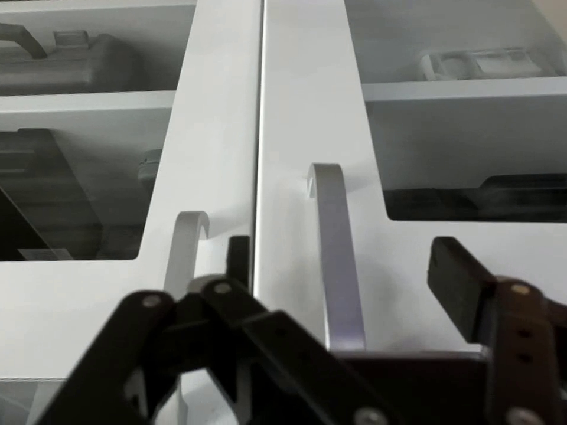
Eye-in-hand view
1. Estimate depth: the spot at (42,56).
0.525 m
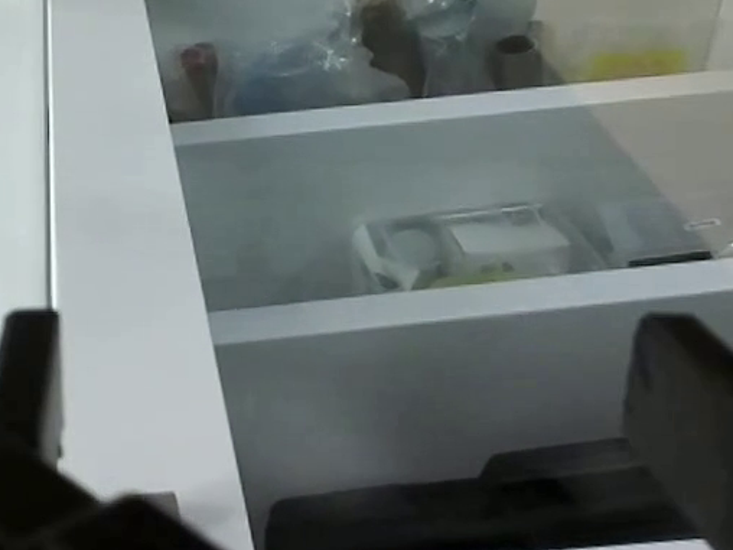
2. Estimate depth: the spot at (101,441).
0.365 m
